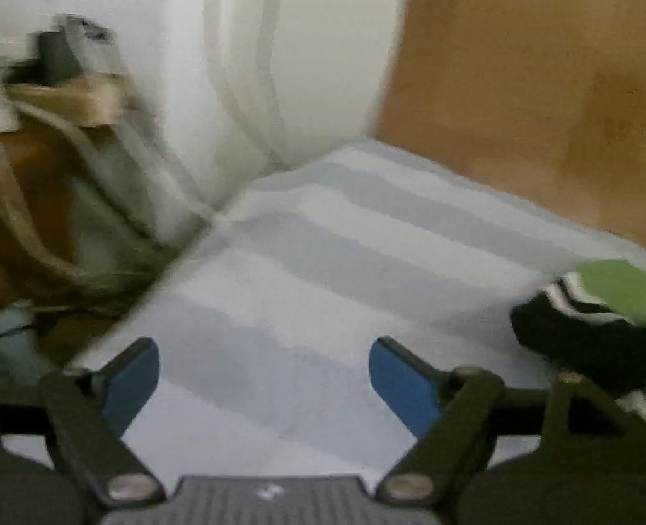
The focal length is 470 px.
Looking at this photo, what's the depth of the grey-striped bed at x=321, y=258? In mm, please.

Approximately 394 millimetres.

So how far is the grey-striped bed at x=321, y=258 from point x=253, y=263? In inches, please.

Approximately 2.3 inches.

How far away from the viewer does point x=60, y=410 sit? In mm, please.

Approximately 74 millimetres.

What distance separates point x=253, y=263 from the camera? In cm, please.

Approximately 37.5 centimetres.

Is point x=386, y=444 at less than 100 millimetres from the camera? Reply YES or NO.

NO.

